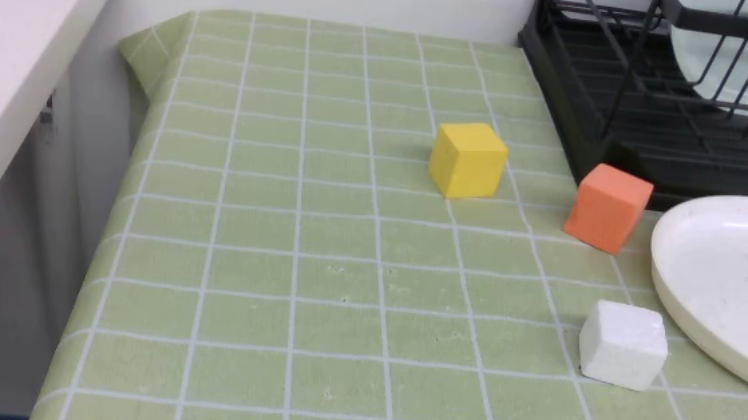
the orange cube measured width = 4.0 centimeters
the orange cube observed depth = 50.2 centimeters
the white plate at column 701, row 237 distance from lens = 53.5 centimeters
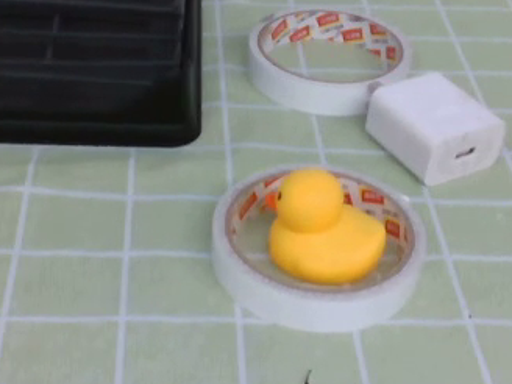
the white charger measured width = 6.7 centimeters
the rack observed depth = 51.7 centimeters
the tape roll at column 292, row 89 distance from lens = 51.8 centimeters
